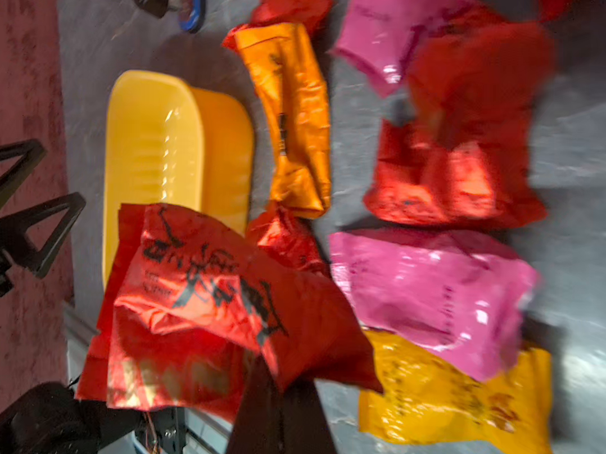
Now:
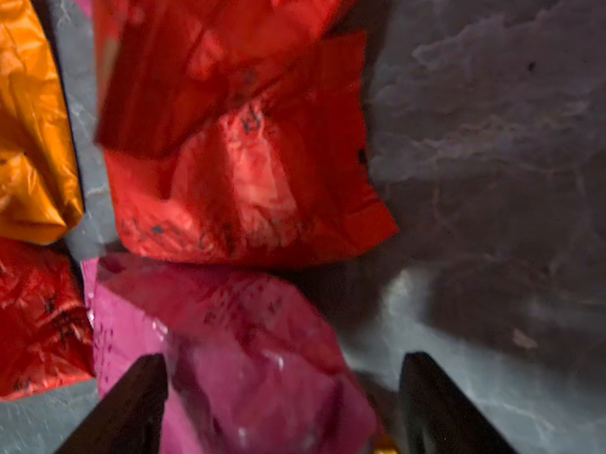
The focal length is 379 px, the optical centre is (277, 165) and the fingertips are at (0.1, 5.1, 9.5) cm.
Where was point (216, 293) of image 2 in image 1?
[442, 234]
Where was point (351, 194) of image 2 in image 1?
[520, 193]
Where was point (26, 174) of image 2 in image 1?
[304, 179]
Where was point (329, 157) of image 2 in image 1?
[508, 172]
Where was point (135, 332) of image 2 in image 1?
[389, 257]
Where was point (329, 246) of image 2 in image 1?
[506, 220]
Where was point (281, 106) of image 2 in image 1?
[485, 143]
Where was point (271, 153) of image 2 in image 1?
[478, 166]
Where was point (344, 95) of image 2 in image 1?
[517, 141]
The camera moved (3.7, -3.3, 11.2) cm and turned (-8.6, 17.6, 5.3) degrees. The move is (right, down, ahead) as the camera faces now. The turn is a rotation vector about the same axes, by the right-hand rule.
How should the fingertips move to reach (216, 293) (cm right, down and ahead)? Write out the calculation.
Same point in image 1: (442, 234)
Lens distortion: small
With the camera's turn undone = (442, 234) rotated by (8.6, -17.6, -5.3) degrees = (318, 164)
Disparity in y = 164 - 293 = -129 px
Pixels from centre = 164 - 165 = -1 px
Depth = (focal length × move down - pixels from centre × move ahead) / disparity = (379 × (-3.3) - (-1) × 11.2) / (-129) = (-1250.7 - (-11.2)) / (-129) = -1239.5 / (-129) = 9.6 cm
Right of the camera ≈ -1.6 cm
Down from the camera ≈ 3.0 cm
Offset = (right, down, depth) - fingertips = (-1.6, 3.0, 9.6) - (0.1, 5.1, 9.5) = (-1.7, -2.1, 0.1) cm
Between the fingers? maybe
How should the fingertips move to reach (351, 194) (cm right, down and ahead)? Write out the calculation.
Same point in image 1: (520, 193)
Lens distortion: small
With the camera's turn undone = (520, 193) rotated by (8.6, -17.6, -5.3) degrees = (378, 121)
Disparity in y = 121 - 194 = -73 px
Pixels from centre = 121 - 165 = -44 px
Depth = (focal length × move down - pixels from centre × move ahead) / disparity = (379 × (-3.3) - (-44) × 11.2) / (-73) = (-1250.7 - (-492.8)) / (-73) = -757.9 / (-73) = 10.4 cm
Right of the camera = (x - centre x) × depth / focal length = (351 - 277) × 10.4 / 379 = 2.0 cm
Down from the camera = (y - centre y) × depth / focal length = (194 - 165) × 10.4 / 379 = 0.8 cm
Offset = (right, down, depth) - fingertips = (2.0, 0.8, 10.4) - (0.1, 5.1, 9.5) = (1.9, -4.3, 0.9) cm
Between the fingers? no
